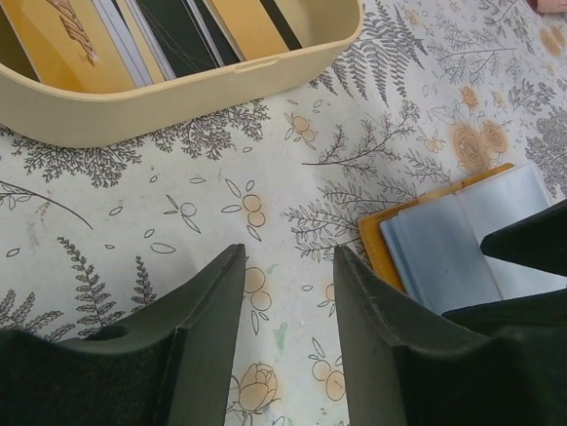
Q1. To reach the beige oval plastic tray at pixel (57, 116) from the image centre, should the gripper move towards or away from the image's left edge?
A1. Towards.

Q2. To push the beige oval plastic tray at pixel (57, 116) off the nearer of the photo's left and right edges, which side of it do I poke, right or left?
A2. Right.

